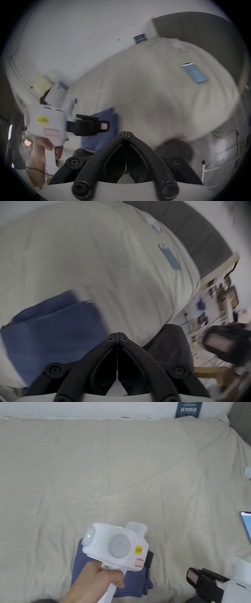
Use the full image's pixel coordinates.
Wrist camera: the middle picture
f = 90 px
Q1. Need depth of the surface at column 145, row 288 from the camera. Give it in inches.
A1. About 9.9 inches from the camera.

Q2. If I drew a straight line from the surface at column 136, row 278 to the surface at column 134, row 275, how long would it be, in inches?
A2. Just about 0.4 inches.

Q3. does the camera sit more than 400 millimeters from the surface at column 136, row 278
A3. No

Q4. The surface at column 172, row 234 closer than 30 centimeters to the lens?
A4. No

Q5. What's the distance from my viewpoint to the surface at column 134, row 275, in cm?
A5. The camera is 24.3 centimeters from the surface at column 134, row 275.

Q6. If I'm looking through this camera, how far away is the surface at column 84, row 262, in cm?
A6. Maybe 18.3 centimeters.

